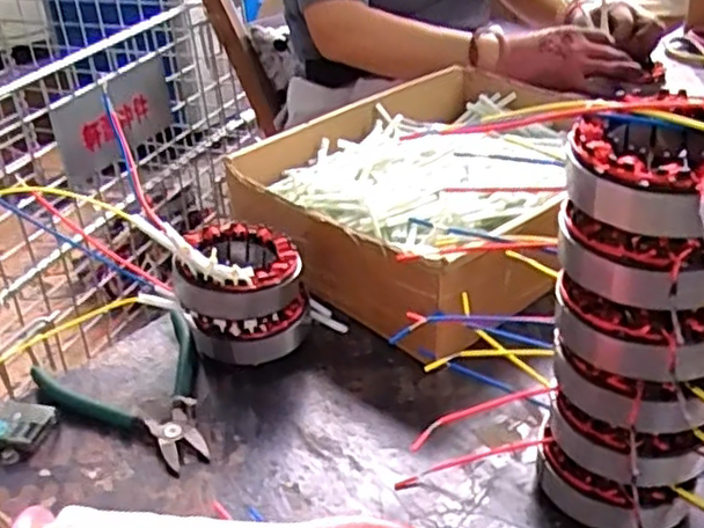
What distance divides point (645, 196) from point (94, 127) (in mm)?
948

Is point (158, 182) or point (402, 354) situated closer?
point (402, 354)

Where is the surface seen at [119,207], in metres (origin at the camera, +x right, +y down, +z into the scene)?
(-0.369, -0.089, 1.243)

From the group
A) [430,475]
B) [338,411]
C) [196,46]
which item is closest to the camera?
[430,475]

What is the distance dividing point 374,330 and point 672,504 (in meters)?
0.24

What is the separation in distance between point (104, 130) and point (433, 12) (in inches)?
19.74

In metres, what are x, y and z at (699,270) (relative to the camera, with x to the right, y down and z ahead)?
(0.148, 0.003, 0.335)

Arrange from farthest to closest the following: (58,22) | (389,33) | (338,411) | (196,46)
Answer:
(58,22) > (196,46) > (389,33) > (338,411)

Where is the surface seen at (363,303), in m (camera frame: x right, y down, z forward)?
(0.008, 0.030, 0.591)

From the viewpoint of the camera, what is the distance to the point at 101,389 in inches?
21.97

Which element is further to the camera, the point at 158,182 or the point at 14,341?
the point at 158,182

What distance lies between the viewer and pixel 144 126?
4.060 feet

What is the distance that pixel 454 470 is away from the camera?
47.8cm

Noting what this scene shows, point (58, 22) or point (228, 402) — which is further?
point (58, 22)

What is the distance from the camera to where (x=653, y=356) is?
0.35m

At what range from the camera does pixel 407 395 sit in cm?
53.6

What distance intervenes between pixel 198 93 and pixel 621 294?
46.72 inches

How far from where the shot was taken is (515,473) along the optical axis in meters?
0.48

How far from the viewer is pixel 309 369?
56.1cm

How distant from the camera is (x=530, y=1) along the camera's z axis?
122.3 cm

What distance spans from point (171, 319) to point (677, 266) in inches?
15.12

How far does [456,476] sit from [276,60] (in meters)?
0.93

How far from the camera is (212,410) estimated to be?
1.748 ft
